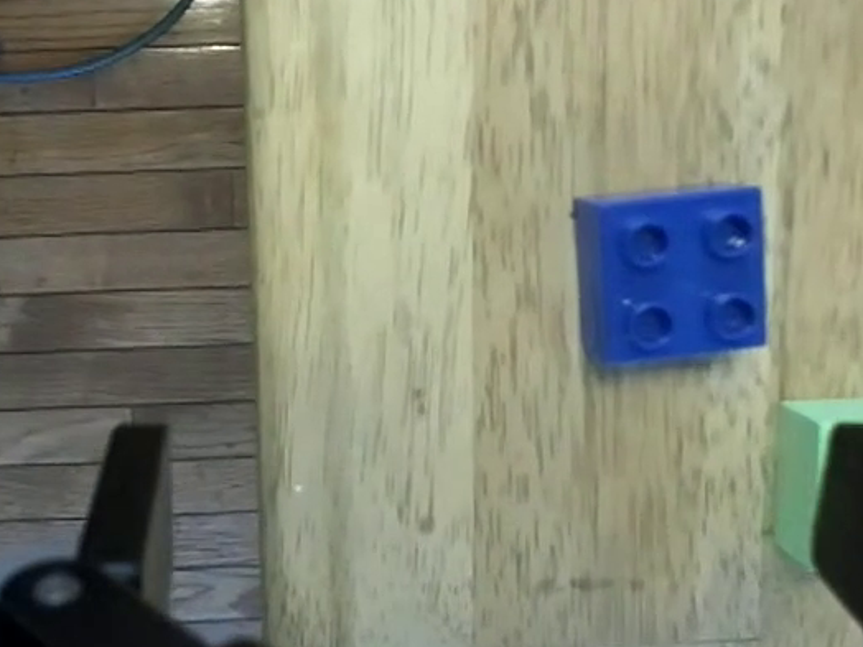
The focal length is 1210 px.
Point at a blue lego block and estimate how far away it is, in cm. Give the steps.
Position in the image: (671, 242)
Edges: (582, 283), (764, 270)
Apparent size = sqrt((764 - 582)^2 + (283 - 270)^2) = 182 px
Real size: about 3.4 cm
Distance from the camera = focal length * real size / apparent size = 1210 * 3.4 / 182 = 22.6 cm
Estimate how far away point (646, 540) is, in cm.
26.7
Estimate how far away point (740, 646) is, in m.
0.272
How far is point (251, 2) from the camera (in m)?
0.247
